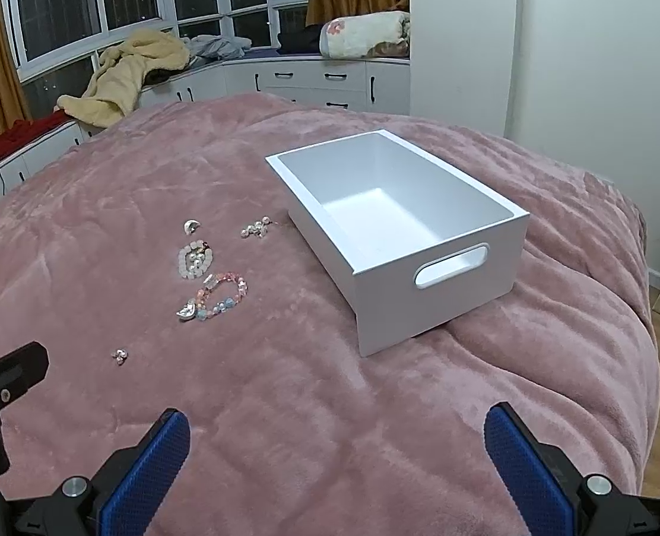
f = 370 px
Operator: In this image, which is closer: point column 501, row 500 or point column 479, row 192?
Robot: Point column 501, row 500.
Operator: In this image, which is closer: point column 162, row 480 or point column 473, row 186?
Robot: Point column 162, row 480.
Operator: In this image, which is closer: point column 564, row 485 or point column 594, row 399?
Robot: Point column 564, row 485.
Operator: Give the depth of point column 130, row 131 relative to the camera. Use mm.
Robot: 1058 mm.
Operator: Based on this photo, what's the distance between point column 162, row 480 and point column 564, row 485, in mm?
Robot: 105 mm.
